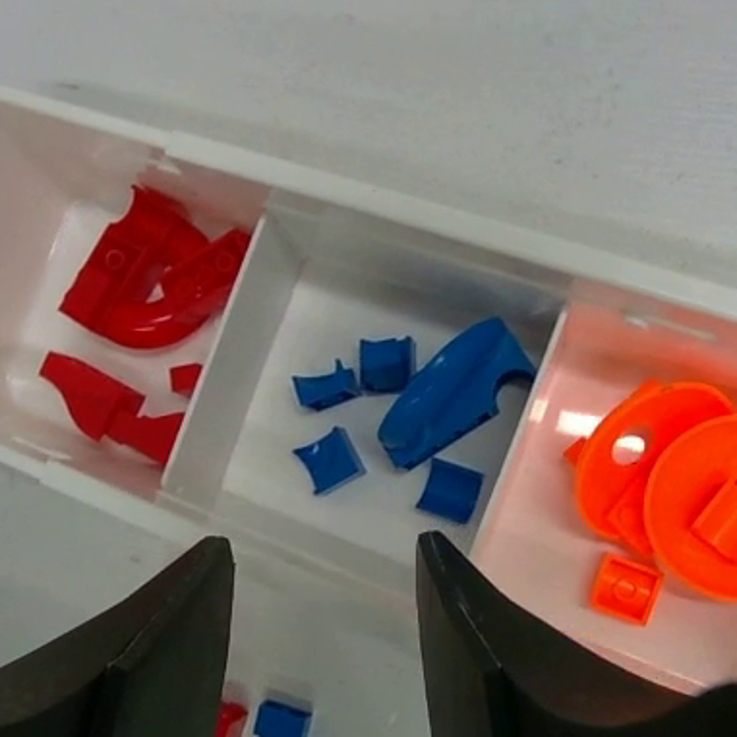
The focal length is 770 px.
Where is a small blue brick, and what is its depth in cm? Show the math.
Position in the image: (283, 726)
Endpoints: (258, 717), (309, 734)
Apparent size = sqrt((309 - 258)^2 + (734 - 717)^2) = 54 px
True size ≈ 1.7 cm
Depth = focal length * true size / apparent size = 770 * 1.7 / 54 = 24.2 cm
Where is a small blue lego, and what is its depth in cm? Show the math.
Position in the image: (331, 457)
Endpoints: (318, 439), (340, 484)
Apparent size = sqrt((340 - 318)^2 + (484 - 439)^2) = 50 px
True size ≈ 1.5 cm
Depth = focal length * true size / apparent size = 770 * 1.5 / 50 = 23.1 cm
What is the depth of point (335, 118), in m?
0.25
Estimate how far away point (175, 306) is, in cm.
24.2
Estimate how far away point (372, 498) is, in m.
0.24
